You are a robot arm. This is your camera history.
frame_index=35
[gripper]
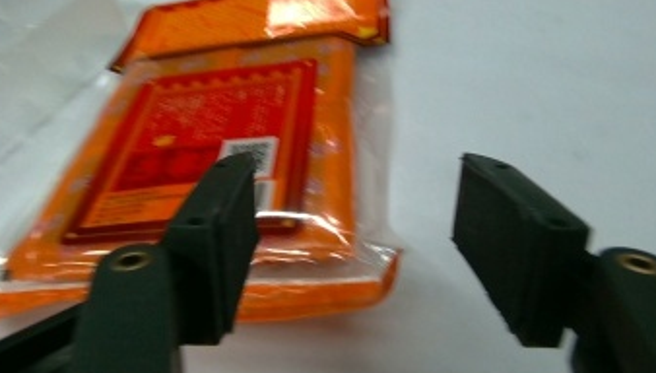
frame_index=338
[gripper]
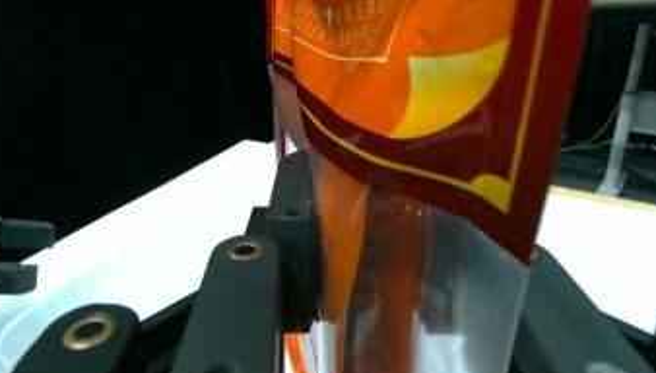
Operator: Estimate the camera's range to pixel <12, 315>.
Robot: 411 mm
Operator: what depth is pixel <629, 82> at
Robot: 1384 mm
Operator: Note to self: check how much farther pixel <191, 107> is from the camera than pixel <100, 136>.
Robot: 224 mm
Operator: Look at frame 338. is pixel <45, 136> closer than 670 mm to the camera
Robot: no
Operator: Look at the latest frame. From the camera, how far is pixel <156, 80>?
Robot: 1223 mm
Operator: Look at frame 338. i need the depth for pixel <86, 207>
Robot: 1115 mm
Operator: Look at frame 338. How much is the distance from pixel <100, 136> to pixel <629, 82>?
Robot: 1641 mm
